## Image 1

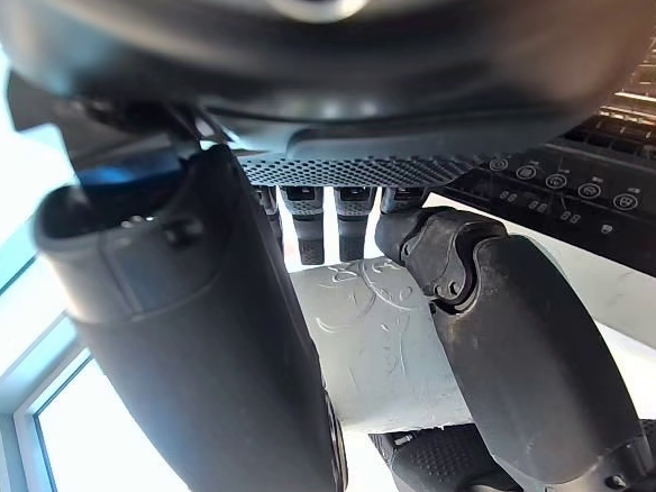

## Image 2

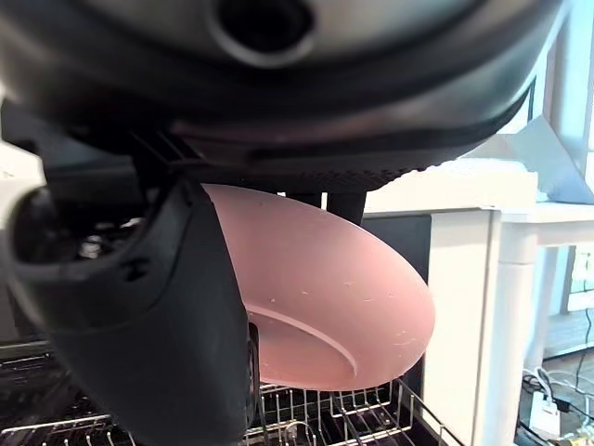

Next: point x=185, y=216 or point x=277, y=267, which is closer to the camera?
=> point x=185, y=216
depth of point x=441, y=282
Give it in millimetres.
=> 445
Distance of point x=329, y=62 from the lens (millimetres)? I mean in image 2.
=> 47
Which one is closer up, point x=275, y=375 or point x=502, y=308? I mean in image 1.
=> point x=275, y=375
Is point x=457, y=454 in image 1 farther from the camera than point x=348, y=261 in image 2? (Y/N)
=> Y
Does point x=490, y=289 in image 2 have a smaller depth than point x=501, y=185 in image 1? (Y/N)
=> N
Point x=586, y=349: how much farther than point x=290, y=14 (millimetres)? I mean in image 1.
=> 54
